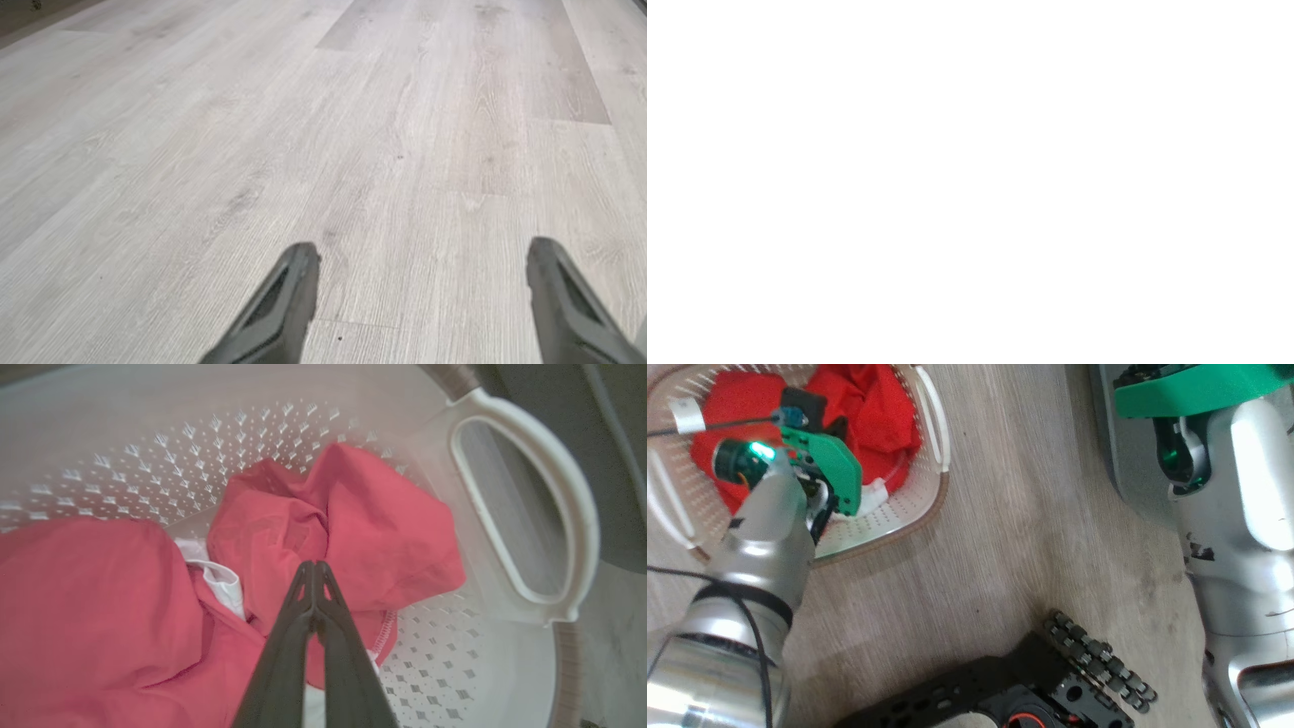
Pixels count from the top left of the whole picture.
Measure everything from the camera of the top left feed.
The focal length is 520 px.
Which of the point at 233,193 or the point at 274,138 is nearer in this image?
the point at 233,193

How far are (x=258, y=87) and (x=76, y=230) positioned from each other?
21.54 inches

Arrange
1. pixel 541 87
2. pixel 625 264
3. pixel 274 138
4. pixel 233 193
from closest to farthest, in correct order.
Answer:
pixel 625 264 → pixel 233 193 → pixel 274 138 → pixel 541 87

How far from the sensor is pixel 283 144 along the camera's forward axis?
1.05 m

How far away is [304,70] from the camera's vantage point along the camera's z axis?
1.35m

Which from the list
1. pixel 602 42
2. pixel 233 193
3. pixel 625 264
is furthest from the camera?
pixel 602 42

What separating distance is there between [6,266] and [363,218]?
49.9cm

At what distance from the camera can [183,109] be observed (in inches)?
47.19

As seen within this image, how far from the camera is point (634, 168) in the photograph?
898 mm

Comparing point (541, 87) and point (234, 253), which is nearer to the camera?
point (234, 253)

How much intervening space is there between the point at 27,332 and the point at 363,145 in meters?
0.59

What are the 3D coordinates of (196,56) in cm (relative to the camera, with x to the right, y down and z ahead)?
(-32.4, -32.8, 145.2)

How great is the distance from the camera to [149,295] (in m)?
0.74

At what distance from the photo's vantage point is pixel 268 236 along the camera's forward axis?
0.82m

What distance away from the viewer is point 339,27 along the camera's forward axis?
1631mm

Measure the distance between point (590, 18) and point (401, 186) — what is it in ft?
3.95

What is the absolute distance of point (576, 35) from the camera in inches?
60.01

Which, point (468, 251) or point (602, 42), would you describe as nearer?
point (468, 251)

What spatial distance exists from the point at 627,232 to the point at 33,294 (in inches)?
33.33

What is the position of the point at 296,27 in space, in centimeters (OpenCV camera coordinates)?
(-8.0, -47.6, 165.5)

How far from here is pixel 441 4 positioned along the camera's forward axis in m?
1.82

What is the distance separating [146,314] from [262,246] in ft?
0.57

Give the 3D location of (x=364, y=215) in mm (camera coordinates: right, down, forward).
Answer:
(67, 56, 843)
